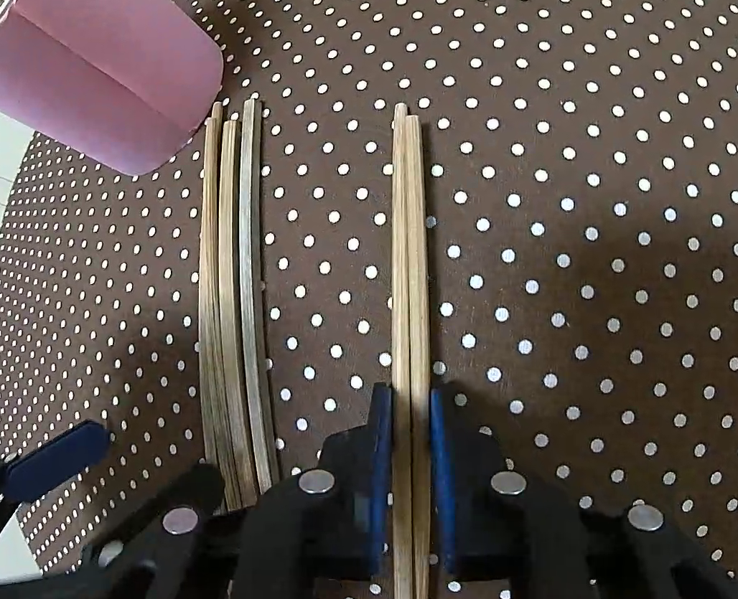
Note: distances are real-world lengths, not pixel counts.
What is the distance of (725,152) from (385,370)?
0.129 metres

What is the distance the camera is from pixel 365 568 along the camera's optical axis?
0.063 meters

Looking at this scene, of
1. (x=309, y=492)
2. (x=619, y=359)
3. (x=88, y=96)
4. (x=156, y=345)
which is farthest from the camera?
(x=156, y=345)

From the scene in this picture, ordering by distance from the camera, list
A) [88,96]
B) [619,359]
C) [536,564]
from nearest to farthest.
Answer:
[536,564] < [619,359] < [88,96]

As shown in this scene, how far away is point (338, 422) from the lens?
133mm

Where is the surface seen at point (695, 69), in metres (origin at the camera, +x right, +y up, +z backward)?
(0.110, 0.079, -0.105)

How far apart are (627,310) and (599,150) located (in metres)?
0.049

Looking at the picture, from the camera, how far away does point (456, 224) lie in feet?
0.421

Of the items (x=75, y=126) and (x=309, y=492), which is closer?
(x=309, y=492)

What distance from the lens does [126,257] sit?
0.179m

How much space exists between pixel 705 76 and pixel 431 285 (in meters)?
0.122

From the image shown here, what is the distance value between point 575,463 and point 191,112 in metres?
0.192

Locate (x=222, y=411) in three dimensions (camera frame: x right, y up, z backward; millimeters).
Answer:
(-51, -38, -143)

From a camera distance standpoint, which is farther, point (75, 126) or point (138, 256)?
point (138, 256)

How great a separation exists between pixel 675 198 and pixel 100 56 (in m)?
0.195

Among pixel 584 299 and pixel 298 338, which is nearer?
pixel 584 299

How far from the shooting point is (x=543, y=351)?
11.5 cm

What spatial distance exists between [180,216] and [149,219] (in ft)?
0.067

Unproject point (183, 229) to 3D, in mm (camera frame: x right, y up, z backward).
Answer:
(-76, 28, -167)

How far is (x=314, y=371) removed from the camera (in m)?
0.138

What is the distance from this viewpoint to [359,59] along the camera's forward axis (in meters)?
0.150

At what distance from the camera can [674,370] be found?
0.329 feet

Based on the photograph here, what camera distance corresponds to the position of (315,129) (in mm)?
152
